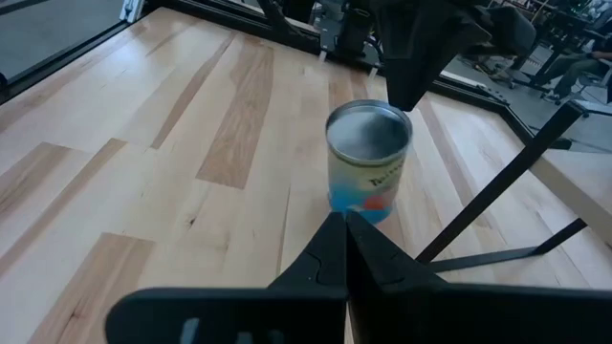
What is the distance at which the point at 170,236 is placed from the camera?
9.27 inches

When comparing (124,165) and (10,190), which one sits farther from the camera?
(124,165)

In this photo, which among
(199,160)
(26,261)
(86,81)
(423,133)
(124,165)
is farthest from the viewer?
(423,133)

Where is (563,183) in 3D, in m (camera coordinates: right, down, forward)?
(0.143, 0.005, 0.175)

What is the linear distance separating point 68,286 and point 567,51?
195.80 inches

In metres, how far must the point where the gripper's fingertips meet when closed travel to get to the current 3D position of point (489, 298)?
0.075

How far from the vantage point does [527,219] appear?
393mm

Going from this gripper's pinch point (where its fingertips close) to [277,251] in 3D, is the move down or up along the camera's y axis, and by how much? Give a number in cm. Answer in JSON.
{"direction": "down", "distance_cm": 4.3}

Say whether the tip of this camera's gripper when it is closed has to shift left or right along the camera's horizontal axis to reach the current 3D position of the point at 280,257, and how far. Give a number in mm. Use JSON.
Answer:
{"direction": "left", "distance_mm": 35}

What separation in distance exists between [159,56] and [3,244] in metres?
0.316

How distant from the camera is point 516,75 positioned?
4.004 meters

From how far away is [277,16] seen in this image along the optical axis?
22.81 inches

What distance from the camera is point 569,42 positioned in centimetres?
365.6

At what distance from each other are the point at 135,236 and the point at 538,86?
4.868 meters

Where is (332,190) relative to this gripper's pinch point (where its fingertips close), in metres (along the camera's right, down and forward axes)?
(0.008, -0.005, 0.168)

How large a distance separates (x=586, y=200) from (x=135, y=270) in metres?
0.275

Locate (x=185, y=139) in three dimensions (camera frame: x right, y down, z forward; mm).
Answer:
(-130, -37, 323)

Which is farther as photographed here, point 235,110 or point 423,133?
point 423,133

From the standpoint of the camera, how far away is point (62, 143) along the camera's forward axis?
0.272 m

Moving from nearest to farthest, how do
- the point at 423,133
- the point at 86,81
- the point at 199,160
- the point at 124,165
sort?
the point at 124,165 < the point at 199,160 < the point at 86,81 < the point at 423,133

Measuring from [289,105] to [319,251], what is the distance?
0.384m

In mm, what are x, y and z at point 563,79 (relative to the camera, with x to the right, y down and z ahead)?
(3024, -1151, 3698)

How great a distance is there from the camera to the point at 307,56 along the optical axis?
59.1 centimetres

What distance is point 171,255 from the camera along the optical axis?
22.5cm

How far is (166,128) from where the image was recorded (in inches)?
12.86

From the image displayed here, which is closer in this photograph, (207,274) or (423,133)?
(207,274)

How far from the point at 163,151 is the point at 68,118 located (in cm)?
9.7
